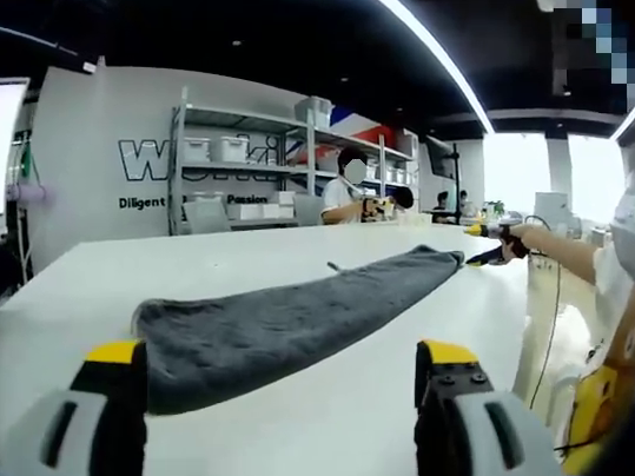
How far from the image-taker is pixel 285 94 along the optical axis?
319.0 centimetres

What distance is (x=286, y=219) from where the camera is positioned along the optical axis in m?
2.619

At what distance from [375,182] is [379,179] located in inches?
4.10

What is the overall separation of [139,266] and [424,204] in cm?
562.9

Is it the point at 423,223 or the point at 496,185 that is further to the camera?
the point at 496,185

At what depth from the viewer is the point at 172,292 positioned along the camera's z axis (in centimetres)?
38.2

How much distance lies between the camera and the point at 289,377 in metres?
0.206

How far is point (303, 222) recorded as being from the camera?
7.715 ft

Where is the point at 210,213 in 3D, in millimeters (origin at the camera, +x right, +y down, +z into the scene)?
(-726, -163, 1569)

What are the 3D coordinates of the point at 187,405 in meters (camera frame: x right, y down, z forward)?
(-0.098, 0.135, 0.143)

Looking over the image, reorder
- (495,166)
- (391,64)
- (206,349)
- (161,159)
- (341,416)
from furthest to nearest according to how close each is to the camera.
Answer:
(495,166) > (391,64) > (161,159) > (206,349) > (341,416)

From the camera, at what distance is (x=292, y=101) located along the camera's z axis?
10.781ft

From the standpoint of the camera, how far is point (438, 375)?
75 mm

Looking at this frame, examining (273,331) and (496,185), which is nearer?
(273,331)

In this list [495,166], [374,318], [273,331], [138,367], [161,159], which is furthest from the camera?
[495,166]

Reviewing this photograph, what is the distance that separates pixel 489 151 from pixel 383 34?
3.851 m

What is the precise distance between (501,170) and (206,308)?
610.9 centimetres

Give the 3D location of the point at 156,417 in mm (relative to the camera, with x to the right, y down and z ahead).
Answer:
(-120, 143, 123)

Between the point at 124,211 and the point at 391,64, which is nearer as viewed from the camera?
the point at 124,211

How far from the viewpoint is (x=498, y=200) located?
3311 millimetres

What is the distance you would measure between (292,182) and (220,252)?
2.658m

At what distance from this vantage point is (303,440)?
0.133 metres

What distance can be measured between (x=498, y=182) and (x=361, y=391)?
5.998 metres
